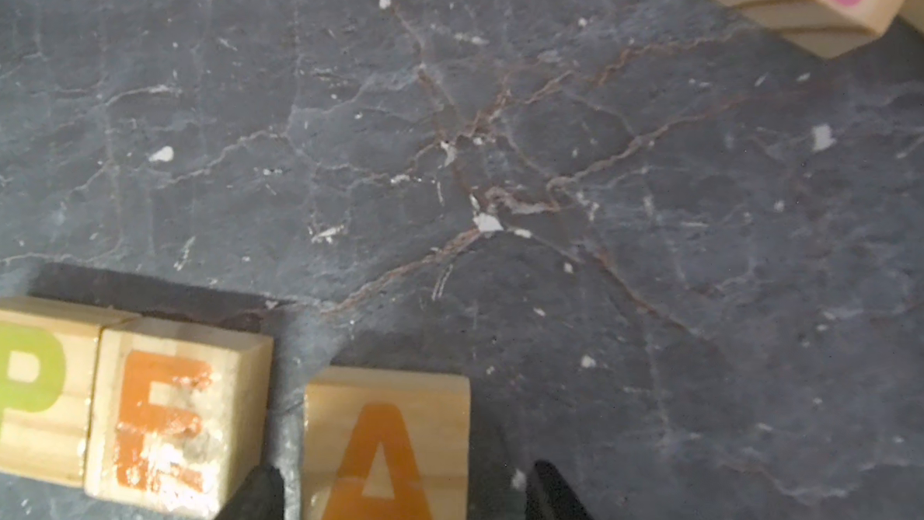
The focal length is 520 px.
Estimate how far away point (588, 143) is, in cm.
10.4
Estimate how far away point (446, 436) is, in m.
0.090
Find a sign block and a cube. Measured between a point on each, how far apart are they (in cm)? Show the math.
Sign block: pixel (27, 347), depth ≈ 10.2 cm
Cube: pixel (183, 376), depth ≈ 9.8 cm
Difference in the image plane ≈ 3.2 cm
Depth difference = 10.2 - 9.8 = 0.4 cm
Distance = sqrt(difference in the image plane^2 + depth difference^2) = sqrt(3.2^2 + 0.4^2) = 3.2 cm
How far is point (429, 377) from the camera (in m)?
0.103
